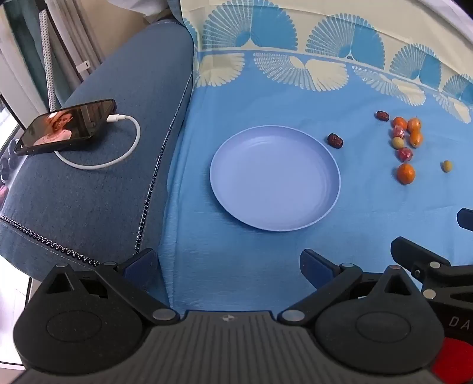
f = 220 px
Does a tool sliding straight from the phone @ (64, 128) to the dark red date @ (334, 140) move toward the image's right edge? yes
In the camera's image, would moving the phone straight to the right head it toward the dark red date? yes
